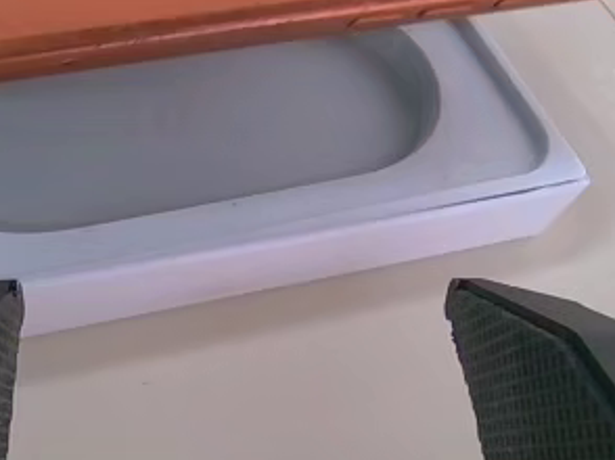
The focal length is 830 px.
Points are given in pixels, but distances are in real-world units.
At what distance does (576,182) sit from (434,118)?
0.039 m

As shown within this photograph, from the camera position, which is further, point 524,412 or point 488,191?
point 488,191

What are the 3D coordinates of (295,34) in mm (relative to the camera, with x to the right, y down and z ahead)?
(-3, -37, 161)

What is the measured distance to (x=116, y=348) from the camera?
7.07 inches

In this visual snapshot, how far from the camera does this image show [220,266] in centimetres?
18.2

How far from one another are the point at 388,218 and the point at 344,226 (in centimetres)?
1.2

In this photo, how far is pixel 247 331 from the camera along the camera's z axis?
0.194m

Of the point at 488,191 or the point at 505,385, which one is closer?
the point at 505,385

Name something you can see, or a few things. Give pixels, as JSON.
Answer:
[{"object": "white cardboard box", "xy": [134, 201]}]

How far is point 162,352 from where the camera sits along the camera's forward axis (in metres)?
0.183

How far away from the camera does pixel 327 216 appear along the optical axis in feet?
0.635

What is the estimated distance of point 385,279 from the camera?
0.218 meters

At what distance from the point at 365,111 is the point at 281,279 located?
0.065m

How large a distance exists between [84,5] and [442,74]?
12.3 centimetres

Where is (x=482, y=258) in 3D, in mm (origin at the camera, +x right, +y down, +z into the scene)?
(45, 8, 228)

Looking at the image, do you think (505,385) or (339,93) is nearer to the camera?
(505,385)

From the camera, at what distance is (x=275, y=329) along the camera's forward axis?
7.75 inches

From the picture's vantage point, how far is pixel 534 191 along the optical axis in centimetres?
22.0
